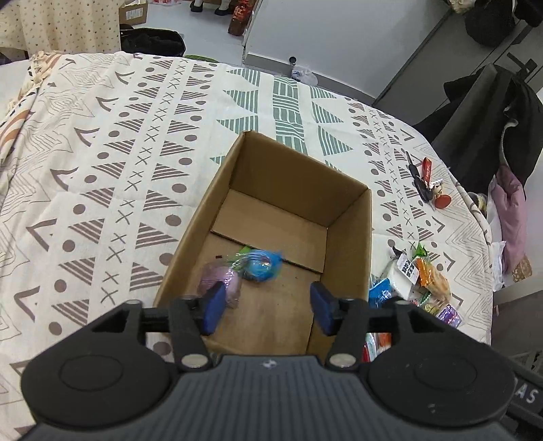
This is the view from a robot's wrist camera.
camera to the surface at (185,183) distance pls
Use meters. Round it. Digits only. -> 0.30
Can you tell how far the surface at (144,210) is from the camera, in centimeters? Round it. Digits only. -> 26
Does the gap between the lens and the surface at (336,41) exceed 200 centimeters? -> no
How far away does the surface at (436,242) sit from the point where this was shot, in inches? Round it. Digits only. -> 16
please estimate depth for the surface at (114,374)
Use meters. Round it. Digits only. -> 0.05
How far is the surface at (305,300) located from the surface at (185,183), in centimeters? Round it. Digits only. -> 20
